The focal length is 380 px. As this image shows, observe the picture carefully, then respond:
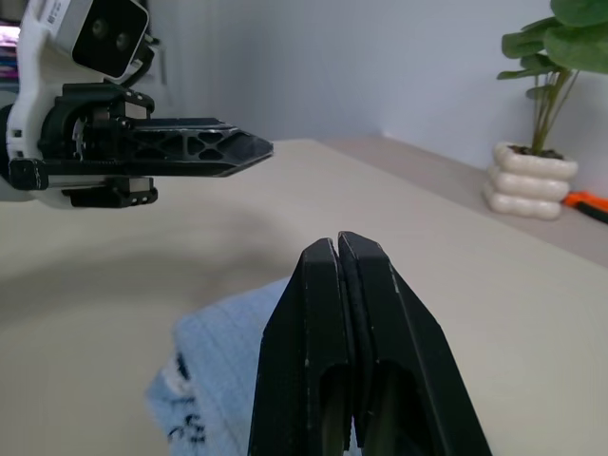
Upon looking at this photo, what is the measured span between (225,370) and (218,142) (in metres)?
0.104

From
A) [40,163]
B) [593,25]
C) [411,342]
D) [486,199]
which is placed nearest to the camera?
[411,342]

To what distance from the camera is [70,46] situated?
17.1 cm

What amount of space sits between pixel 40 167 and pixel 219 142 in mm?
78

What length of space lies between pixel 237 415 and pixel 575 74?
0.618 meters

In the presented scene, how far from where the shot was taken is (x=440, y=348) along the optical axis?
6.2cm

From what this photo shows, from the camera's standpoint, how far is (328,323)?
0.064 meters

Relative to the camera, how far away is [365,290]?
6.9 centimetres

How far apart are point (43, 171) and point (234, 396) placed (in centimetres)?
12.8

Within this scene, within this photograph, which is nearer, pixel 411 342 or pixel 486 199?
pixel 411 342

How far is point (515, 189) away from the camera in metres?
0.474

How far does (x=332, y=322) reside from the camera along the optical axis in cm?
6.4

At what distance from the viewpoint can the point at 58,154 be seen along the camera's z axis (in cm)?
17.2

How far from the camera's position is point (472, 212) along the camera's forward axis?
483mm

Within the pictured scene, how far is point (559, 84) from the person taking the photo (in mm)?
447

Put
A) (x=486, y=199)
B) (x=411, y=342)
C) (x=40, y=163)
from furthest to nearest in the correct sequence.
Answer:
(x=486, y=199) → (x=40, y=163) → (x=411, y=342)

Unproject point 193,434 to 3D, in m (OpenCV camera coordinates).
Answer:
(-0.045, 0.086, 0.156)

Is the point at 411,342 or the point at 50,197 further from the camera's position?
the point at 50,197

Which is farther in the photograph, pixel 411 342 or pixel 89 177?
pixel 89 177

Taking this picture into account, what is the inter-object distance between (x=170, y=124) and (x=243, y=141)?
37 mm

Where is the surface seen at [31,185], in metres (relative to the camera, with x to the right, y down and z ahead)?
(-0.117, -0.019, 0.162)

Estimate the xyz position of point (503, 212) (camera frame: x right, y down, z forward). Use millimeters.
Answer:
(265, -22, 488)

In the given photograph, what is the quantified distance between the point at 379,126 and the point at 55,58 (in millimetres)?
733
